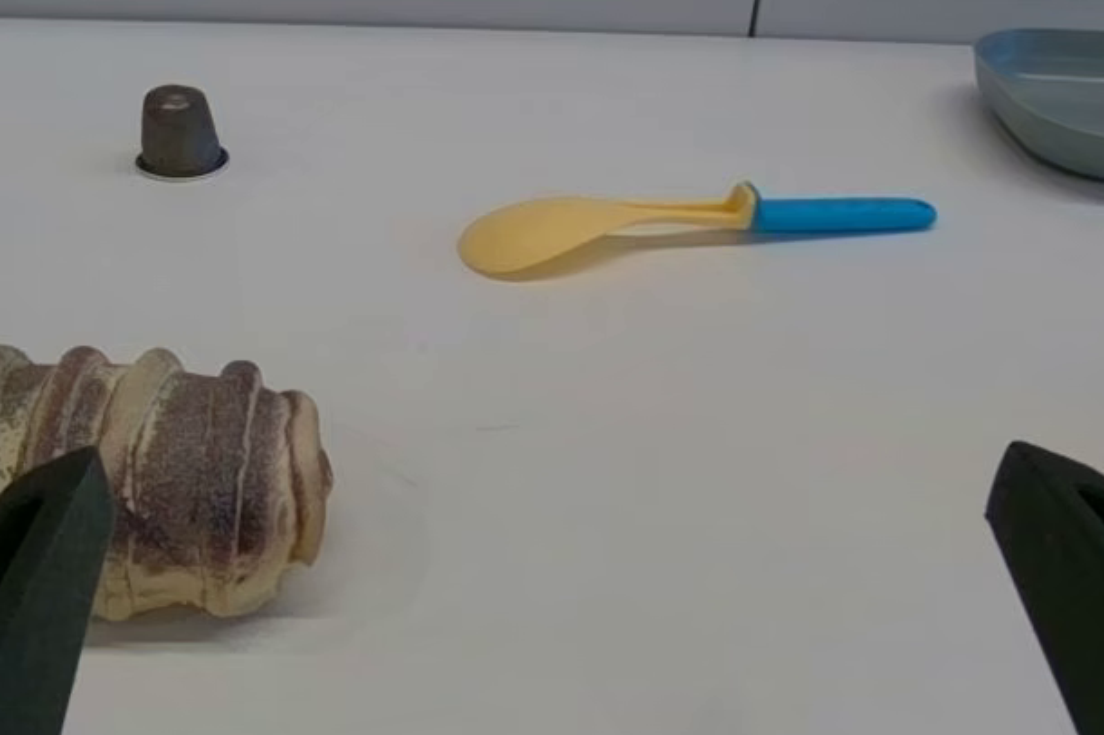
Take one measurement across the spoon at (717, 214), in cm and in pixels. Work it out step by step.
Physical size ≈ 15.4 cm
Edges: (459, 243), (878, 197)
Size in the image = √((878 − 459)² + (243 − 197)²) = 422 px
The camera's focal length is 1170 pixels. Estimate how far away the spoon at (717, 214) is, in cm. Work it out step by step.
Depth = focal length × physical size ÷ size in the image = 1170 × 15.4 ÷ 422 = 42.7 cm
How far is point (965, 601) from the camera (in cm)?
27.8
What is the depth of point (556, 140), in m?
0.477
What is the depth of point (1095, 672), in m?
0.102
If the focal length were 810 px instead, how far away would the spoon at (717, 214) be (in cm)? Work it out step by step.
Depth = focal length × physical size ÷ size in the image = 810 × 15.4 ÷ 422 = 29.6 cm
